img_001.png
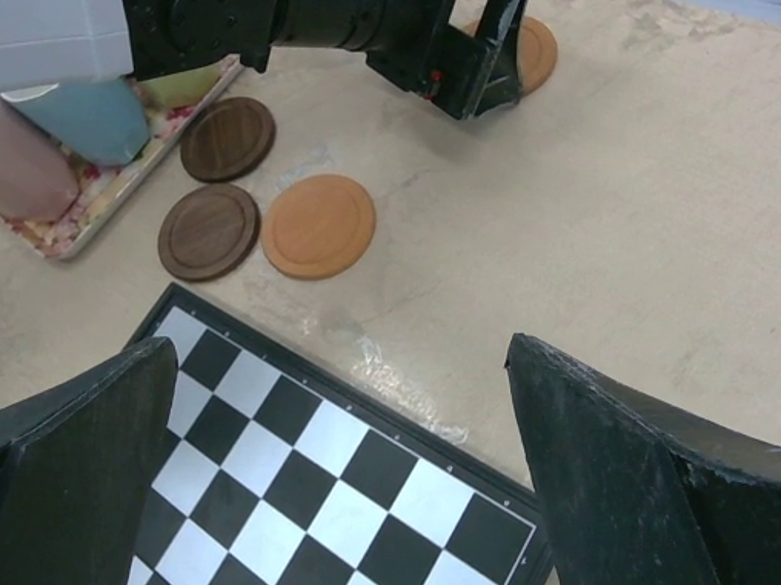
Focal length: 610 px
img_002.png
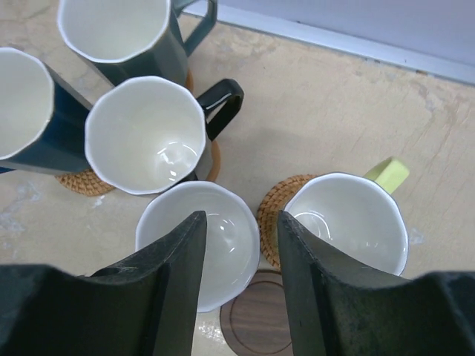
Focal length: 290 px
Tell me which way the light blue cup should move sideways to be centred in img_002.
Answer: Right
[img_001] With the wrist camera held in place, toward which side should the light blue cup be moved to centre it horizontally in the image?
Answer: Right
